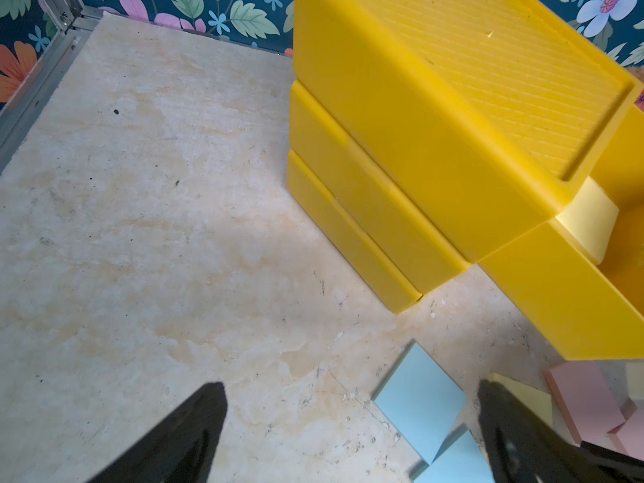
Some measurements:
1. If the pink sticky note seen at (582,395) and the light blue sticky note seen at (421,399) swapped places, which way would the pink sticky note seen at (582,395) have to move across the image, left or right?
left
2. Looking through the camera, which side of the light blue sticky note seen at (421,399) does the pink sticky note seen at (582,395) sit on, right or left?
right
